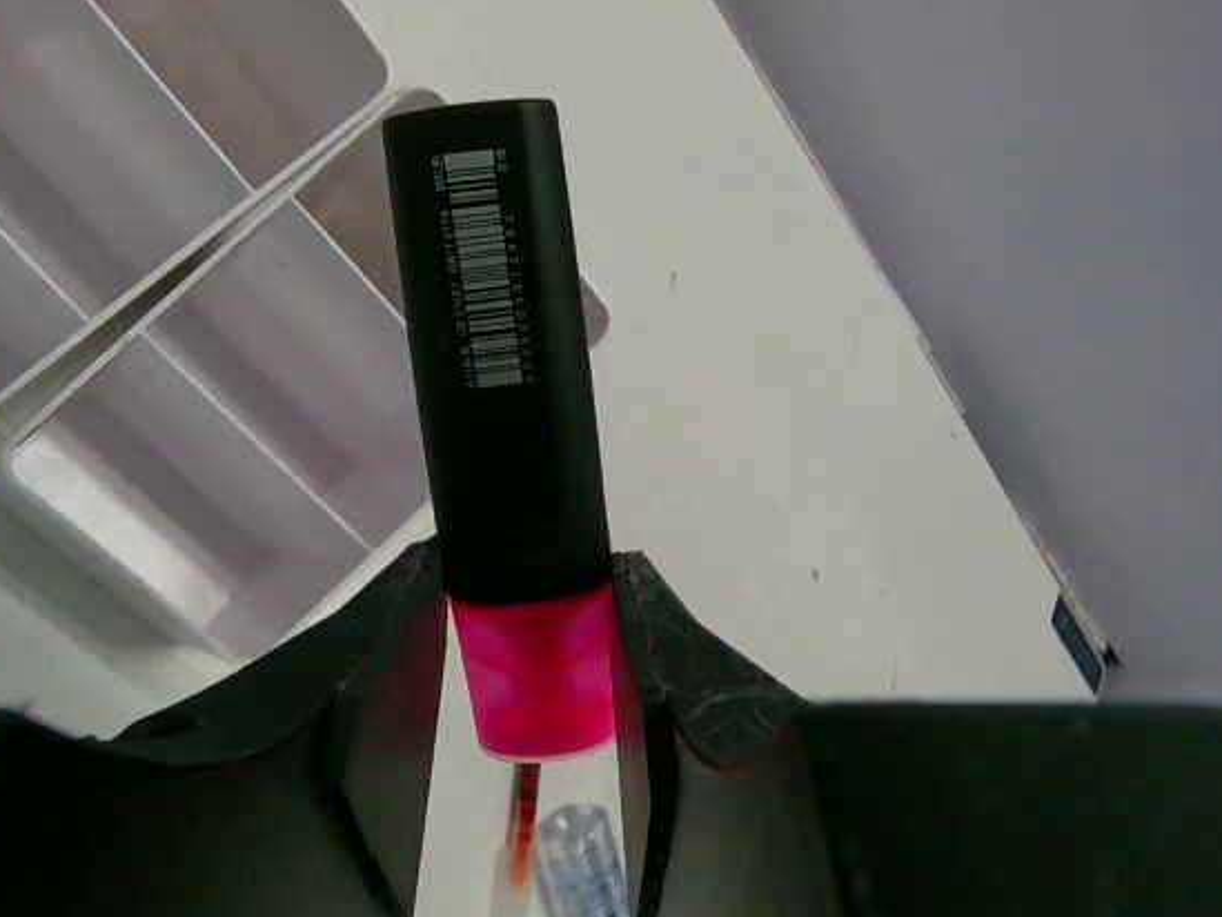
At full length, the pink highlighter at x=475, y=170 measures close to 4.0 inches.
The distance between the lens and the pink highlighter at x=475, y=170 is 4.5 inches.
The pink highlighter at x=475, y=170 is approximately 1.0 inches in width.
